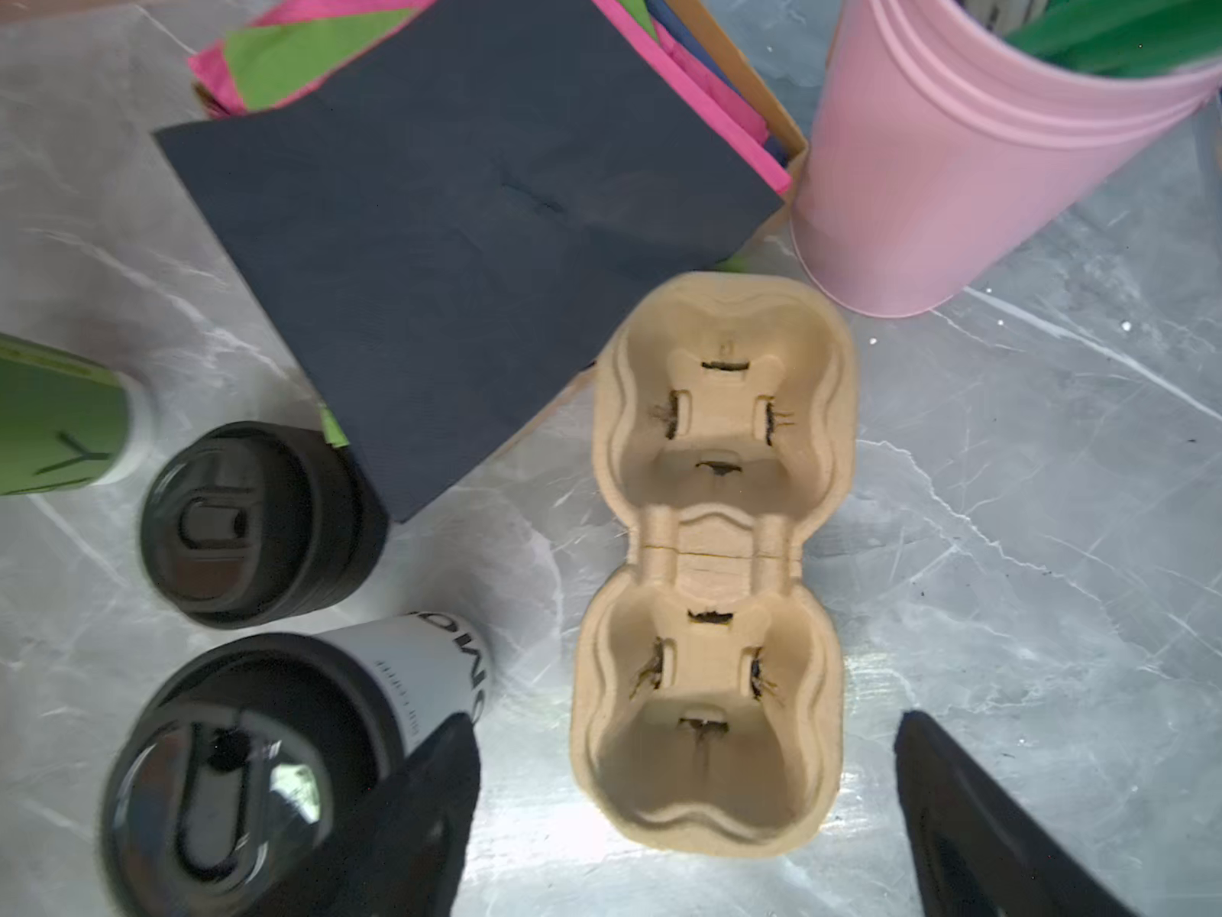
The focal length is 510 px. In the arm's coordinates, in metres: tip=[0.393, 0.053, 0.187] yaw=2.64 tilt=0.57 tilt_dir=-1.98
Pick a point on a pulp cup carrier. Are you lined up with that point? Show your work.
Pulp cup carrier: pixel (715, 556)
Going straight down, the gripper lands at: (697, 609)
Gap right in the image ≈ 0.007 m
Gap up in the image ≈ 0.020 m
Image right, in the arm's axes = (cos(yaw), sin(yaw)) = (cos(2.64), sin(2.64)) = (-0.877, 0.481)
Image up, in the arm's axes = (-sin(yaw), cos(yaw)) = (-0.481, -0.877)
Move = gap right × image right + gap up × image up = 0.007 × (-0.877, 0.481) + 0.020 × (-0.481, -0.877) = (-0.016, -0.014) m
Target = tip + move = (0.393, 0.053) + (-0.016, -0.014) = (0.377, 0.039) m
Length of the move = √((-0.016)² + (-0.014)²) = 0.021 m
Lined up (within 0.02 m)? 0.021 ≥ 0.02, so no
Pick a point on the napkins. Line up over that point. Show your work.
Napkins: pixel (460, 262)
Going straight down, the gripper lands at: (697, 609)
Gap right in the image ≈ -0.103 m
Gap up in the image ≈ 0.138 m
Image right, in the arm's axes = (cos(yaw), sin(yaw)) = (cos(2.64), sin(2.64)) = (-0.877, 0.481)
Image up, in the arm's axes = (-sin(yaw), cos(yaw)) = (-0.481, -0.877)
Move = gap right × image right + gap up × image up = -0.103 × (-0.877, 0.481) + 0.138 × (-0.481, -0.877) = (0.024, -0.171) m
Target = tip + move = (0.393, 0.053) + (0.024, -0.171) = (0.417, -0.118) m
Length of the move = √(0.024² + (-0.171)²) = 0.173 m
Already lined up (within 0.02 m)? 0.173 ≥ 0.02, so no
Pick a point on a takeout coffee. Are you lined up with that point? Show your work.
Takeout coffee: pixel (287, 755)
Going straight down, the gripper lands at: (697, 609)
Gap right in the image ≈ -0.115 m
Gap up in the image ≈ -0.027 m
Image right, in the arm's axes = (cos(yaw), sin(yaw)) = (cos(2.64), sin(2.64)) = (-0.877, 0.481)
Image up, in the arm's axes = (-sin(yaw), cos(yaw)) = (-0.481, -0.877)
Move = gap right × image right + gap up × image up = -0.115 × (-0.877, 0.481) + (-0.027) × (-0.481, -0.877) = (0.114, -0.032) m
Target = tip + move = (0.393, 0.053) + (0.114, -0.032) = (0.507, 0.021) m
Length of the move = √(0.114² + (-0.032)²) = 0.118 m
Lined up (within 0.02 m)? 0.118 ≥ 0.02, so no
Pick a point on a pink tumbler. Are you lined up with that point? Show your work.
Pink tumbler: pixel (961, 159)
Going straight down, the gripper lands at: (697, 609)
Gap right in the image ≈ 0.083 m
Gap up in the image ≈ 0.136 m
Image right, in the arm's axes = (cos(yaw), sin(yaw)) = (cos(2.64), sin(2.64)) = (-0.877, 0.481)
Image up, in the arm's axes = (-sin(yaw), cos(yaw)) = (-0.481, -0.877)
Move = gap right × image right + gap up × image up = 0.083 × (-0.877, 0.481) + 0.136 × (-0.481, -0.877) = (-0.138, -0.079) m
Target = tip + move = (0.393, 0.053) + (-0.138, -0.079) = (0.255, -0.026) m
Length of the move = √((-0.138)² + (-0.079)²) = 0.159 m
Lined up (within 0.02 m)? 0.159 ≥ 0.02, so no
